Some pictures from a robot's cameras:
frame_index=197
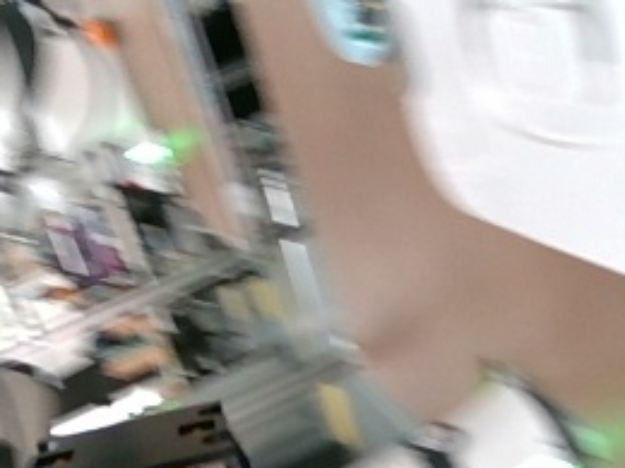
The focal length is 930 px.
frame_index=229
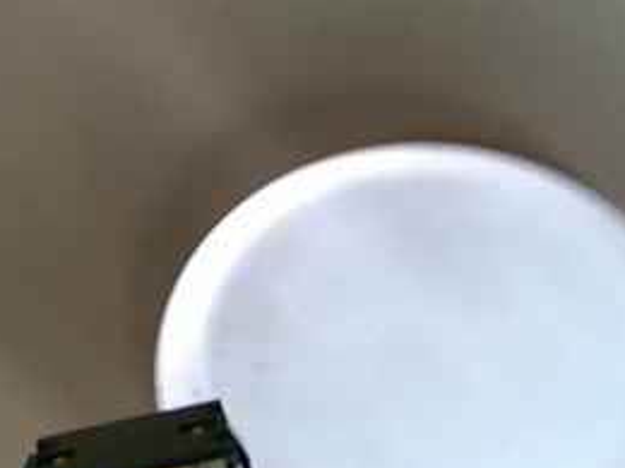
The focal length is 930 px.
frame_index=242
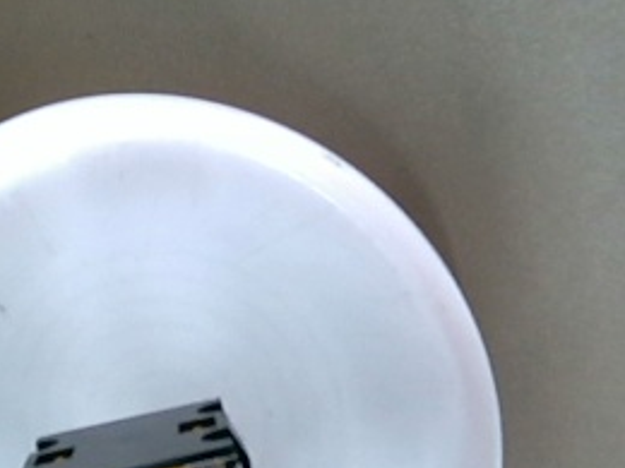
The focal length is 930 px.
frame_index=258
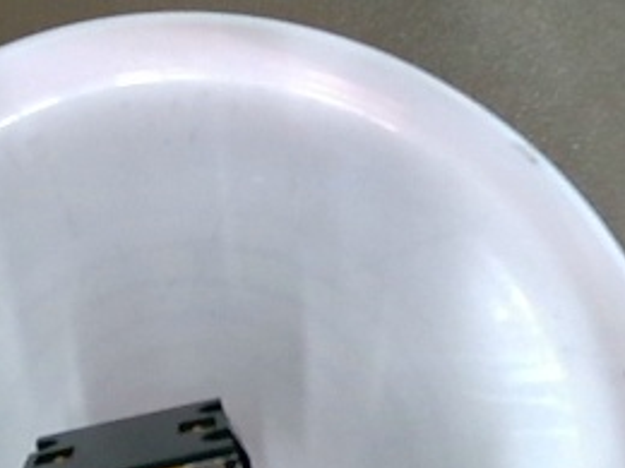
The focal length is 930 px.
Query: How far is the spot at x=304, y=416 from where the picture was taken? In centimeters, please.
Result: 18.2 cm
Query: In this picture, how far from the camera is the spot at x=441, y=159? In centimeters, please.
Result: 16.7 cm
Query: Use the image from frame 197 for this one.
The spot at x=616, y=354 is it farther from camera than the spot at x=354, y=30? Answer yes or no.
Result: No
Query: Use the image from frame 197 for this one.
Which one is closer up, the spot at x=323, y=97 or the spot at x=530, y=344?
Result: The spot at x=530, y=344
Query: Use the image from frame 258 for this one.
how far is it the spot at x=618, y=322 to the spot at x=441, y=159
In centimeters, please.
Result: 4.2 cm
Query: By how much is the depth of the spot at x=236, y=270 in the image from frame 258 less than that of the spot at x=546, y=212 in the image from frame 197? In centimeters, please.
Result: 36.8 cm
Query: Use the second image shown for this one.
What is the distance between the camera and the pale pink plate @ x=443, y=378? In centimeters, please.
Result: 32.4 cm
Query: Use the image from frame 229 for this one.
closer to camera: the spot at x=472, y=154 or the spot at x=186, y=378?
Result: The spot at x=472, y=154
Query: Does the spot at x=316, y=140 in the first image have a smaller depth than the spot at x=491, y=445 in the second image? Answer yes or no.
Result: No
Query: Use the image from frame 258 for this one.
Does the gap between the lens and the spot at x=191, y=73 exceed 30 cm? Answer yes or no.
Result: No
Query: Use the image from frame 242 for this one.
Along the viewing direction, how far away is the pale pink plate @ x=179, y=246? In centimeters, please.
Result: 24.8 cm
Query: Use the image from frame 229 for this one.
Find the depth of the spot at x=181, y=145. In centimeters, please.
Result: 31.9 cm
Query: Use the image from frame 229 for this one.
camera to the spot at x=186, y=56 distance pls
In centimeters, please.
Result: 30.8 cm
